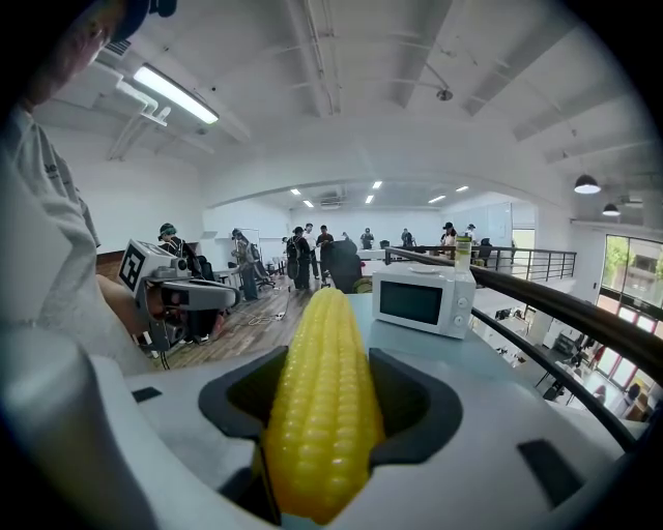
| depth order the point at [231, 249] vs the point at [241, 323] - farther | point at [231, 249] |
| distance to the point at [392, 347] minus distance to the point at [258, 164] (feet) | -5.7 |
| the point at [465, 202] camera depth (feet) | 15.2 |
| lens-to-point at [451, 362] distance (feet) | 1.4 |
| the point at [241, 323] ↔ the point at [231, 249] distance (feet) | 7.1 |
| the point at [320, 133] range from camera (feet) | 6.9 |
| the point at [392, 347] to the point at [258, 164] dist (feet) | 10.5 |
